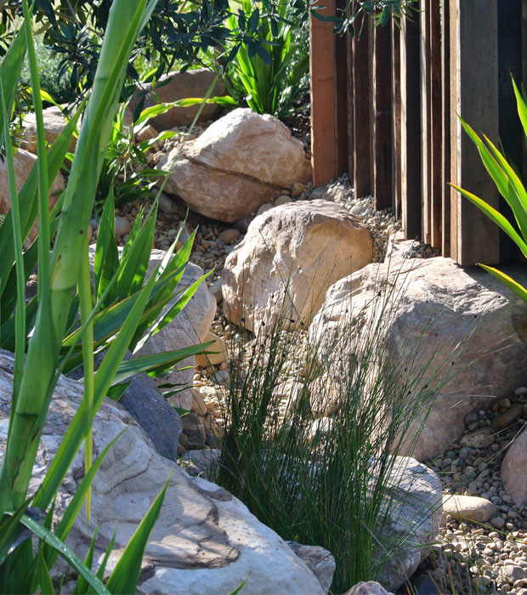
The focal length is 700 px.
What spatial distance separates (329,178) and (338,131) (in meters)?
0.36

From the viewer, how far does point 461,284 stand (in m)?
3.17

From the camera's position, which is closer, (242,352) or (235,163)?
(242,352)

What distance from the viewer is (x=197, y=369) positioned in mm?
3936

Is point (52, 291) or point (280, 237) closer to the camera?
point (52, 291)

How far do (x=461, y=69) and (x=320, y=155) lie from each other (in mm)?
2048

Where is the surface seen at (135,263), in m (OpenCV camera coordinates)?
(-0.37, -0.10, 2.05)

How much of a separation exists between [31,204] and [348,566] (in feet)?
3.82

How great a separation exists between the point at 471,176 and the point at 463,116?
0.27 m

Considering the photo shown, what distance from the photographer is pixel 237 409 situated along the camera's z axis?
6.72 feet

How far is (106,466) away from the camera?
1280mm

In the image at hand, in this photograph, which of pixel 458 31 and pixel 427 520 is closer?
pixel 427 520

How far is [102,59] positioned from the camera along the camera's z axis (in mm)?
526

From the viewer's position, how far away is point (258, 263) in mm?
4301

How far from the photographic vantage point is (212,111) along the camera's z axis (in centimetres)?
597

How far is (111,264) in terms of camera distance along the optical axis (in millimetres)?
2176

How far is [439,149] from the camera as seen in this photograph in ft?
11.8

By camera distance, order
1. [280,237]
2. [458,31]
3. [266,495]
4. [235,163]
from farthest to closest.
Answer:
[235,163]
[280,237]
[458,31]
[266,495]

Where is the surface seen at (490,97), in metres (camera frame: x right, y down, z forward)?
(1.02, -0.89, 3.15)

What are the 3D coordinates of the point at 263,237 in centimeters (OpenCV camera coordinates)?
(0, -37, 430)

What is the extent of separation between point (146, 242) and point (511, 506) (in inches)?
67.1

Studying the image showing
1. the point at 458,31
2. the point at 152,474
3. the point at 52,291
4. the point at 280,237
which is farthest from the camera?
the point at 280,237

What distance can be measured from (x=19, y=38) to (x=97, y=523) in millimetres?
852
